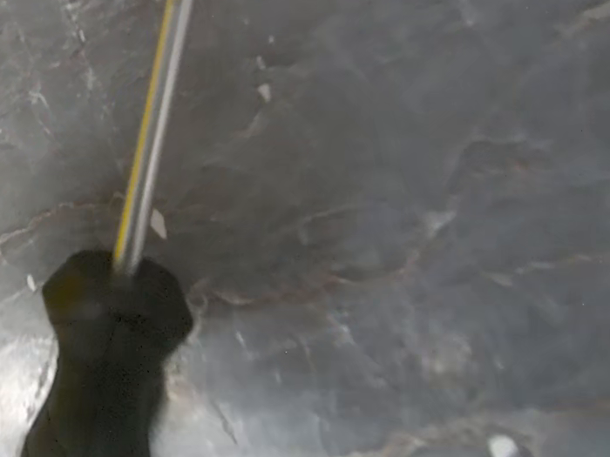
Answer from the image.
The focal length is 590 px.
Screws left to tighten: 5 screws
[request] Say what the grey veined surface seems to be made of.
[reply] Marble or similar stone
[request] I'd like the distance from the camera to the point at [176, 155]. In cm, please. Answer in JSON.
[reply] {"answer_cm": 12.1}
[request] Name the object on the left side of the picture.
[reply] A screwdriver
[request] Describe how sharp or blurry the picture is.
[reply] The picture is rather blurry and soft.
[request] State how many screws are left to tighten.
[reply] There are 5 screws left to tighten.
